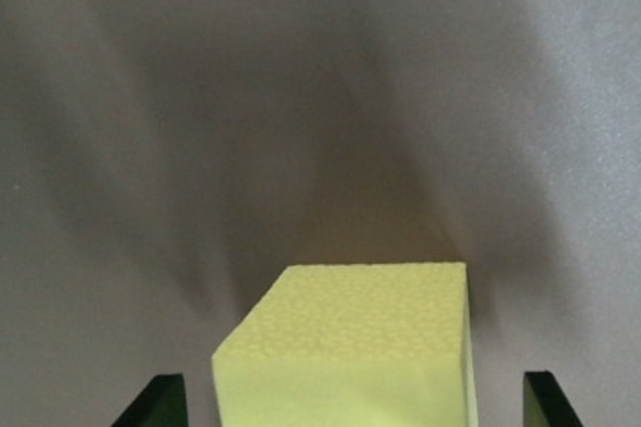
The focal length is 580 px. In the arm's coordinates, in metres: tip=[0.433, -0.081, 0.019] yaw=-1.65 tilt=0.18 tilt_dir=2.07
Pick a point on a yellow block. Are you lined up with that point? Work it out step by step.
Yellow block: pixel (347, 395)
Spot straight below the gripper: (356, 380)
Error right in the image ≈ 0.006 m
Error up in the image ≈ 0.020 m (measured parallel to the ground, though from here the point appears below the landing spot)
Image right, in the arm's axes = (cos(yaw), sin(yaw)) = (cos(-1.65), sin(-1.65)) = (-0.079, -0.997)
Image up, in the arm's axes = (-sin(yaw), cos(yaw)) = (0.997, -0.079)
Move = error right * image right + error up * image up = 0.006 * (-0.079, -0.997) + 0.020 * (0.997, -0.079) = (0.019, -0.008) m
Target = tip + move = (0.433, -0.081) + (0.019, -0.008) = (0.452, -0.089) m
Length of the move = sqrt(0.019^2 + (-0.008)^2) = 0.021 m
Lined up (within 0.02 m)? 0.021 >= 0.02, so no
